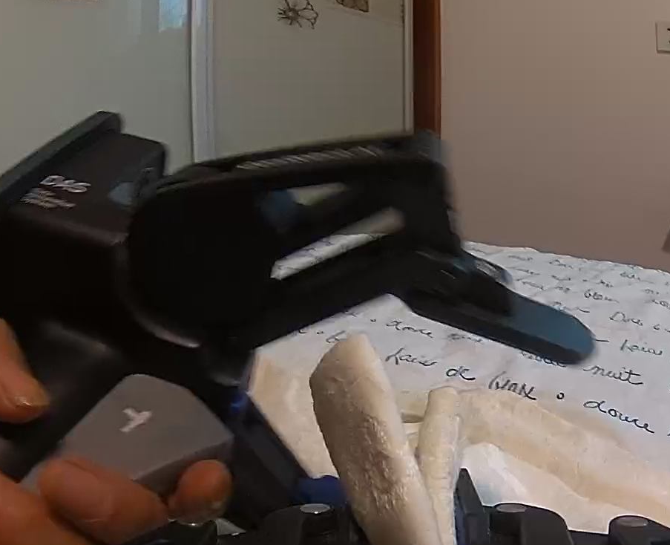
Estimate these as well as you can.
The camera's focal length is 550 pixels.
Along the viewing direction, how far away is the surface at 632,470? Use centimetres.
23.4 cm
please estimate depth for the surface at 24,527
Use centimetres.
10.9 cm
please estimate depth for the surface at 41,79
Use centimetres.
79.8 cm
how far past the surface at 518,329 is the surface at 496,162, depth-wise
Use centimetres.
147.8 cm
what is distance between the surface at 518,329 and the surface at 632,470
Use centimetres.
15.7 cm
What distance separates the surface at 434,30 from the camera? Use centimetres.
162.9 cm
